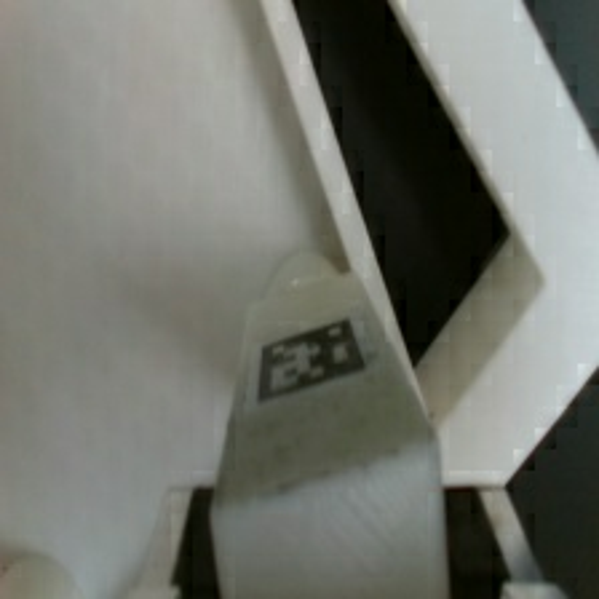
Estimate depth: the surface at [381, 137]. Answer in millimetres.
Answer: Looks like 131 millimetres.
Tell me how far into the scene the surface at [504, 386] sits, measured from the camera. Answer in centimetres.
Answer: It's roughly 11.7 centimetres from the lens.
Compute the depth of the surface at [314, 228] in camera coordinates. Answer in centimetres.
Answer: 12.8 centimetres or so.
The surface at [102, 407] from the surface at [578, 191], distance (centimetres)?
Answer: Just about 15.3 centimetres.
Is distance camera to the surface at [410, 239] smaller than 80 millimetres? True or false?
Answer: false
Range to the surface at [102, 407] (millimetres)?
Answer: Estimated at 152 millimetres.
